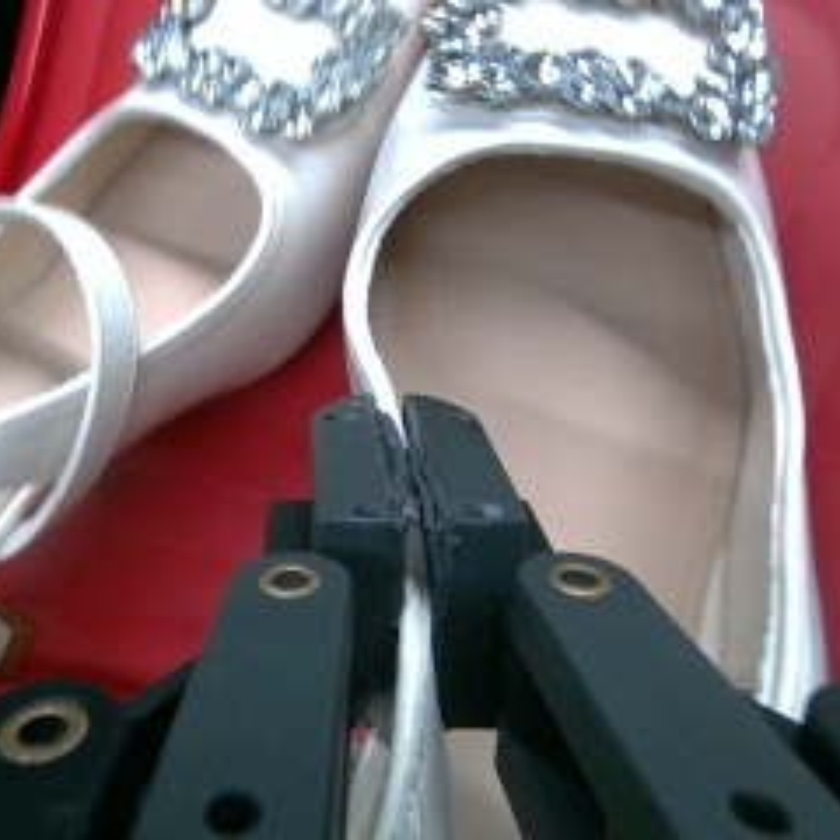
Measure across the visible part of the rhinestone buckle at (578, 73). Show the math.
True size ≈ 5.7 cm
Opposite edges: (432, 73), (778, 73)
Size in pixels = 778 - 432 = 346 px
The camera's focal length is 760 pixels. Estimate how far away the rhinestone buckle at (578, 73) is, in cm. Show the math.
Depth = focal length * true size / size in pixels = 760 * 5.7 / 346 = 12.5 cm
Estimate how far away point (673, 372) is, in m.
0.153
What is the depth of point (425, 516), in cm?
8.9
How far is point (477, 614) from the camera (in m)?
0.081
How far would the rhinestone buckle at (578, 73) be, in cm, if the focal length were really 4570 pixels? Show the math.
Depth = focal length * true size / size in pixels = 4570 * 5.7 / 346 = 75.3 cm
